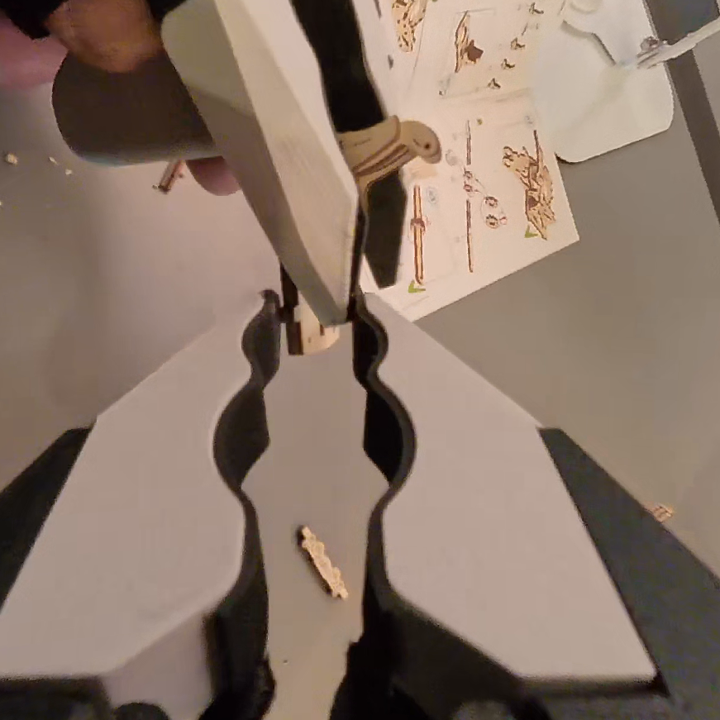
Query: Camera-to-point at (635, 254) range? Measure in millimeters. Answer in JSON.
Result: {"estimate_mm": 425}
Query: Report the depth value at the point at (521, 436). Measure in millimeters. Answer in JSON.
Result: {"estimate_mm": 94}
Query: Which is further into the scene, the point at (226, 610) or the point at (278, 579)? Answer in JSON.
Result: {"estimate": "point at (278, 579)"}
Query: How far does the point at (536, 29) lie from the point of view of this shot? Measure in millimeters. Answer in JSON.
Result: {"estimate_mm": 342}
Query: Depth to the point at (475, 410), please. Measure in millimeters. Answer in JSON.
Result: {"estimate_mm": 99}
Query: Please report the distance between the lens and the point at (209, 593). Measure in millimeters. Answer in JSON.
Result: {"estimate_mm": 70}
